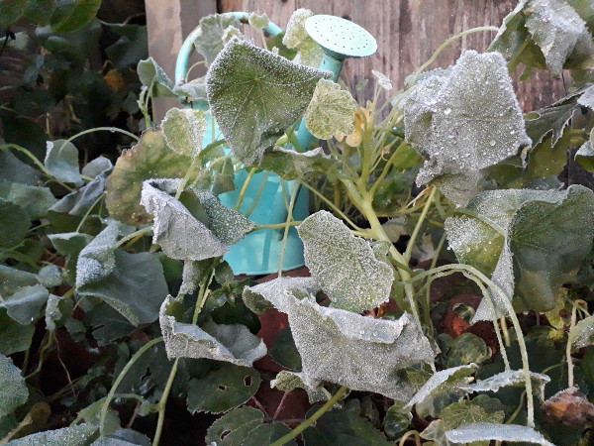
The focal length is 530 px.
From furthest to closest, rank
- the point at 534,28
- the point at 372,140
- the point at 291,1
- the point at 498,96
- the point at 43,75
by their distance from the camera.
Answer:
the point at 43,75 > the point at 291,1 > the point at 372,140 > the point at 534,28 > the point at 498,96

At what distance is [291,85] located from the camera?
16.4 inches

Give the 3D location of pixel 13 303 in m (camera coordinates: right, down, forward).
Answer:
(-0.32, 0.09, 0.60)

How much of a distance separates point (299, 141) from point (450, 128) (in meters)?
0.28

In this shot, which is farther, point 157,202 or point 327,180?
point 327,180

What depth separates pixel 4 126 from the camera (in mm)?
1123

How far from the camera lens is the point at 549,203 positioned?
0.43 m

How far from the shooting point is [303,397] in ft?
1.95

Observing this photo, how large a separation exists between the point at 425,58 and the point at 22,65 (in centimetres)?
90

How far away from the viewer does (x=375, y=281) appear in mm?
406

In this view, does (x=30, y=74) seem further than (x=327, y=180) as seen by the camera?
Yes

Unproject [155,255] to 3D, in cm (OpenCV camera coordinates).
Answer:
(-17, 4, 63)

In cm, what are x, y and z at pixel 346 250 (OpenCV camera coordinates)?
(4, 2, 42)

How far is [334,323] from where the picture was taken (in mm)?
361

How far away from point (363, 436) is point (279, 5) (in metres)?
0.90

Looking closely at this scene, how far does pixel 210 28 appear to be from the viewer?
2.40ft

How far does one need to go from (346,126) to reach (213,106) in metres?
0.15

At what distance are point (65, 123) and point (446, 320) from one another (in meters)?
1.20

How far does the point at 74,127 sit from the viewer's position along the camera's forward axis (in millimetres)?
1443

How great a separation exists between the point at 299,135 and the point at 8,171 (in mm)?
533

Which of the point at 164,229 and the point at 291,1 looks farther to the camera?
the point at 291,1

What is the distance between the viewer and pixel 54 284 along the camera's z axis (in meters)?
0.67

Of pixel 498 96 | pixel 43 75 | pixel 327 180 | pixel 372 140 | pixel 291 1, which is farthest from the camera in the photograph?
pixel 43 75
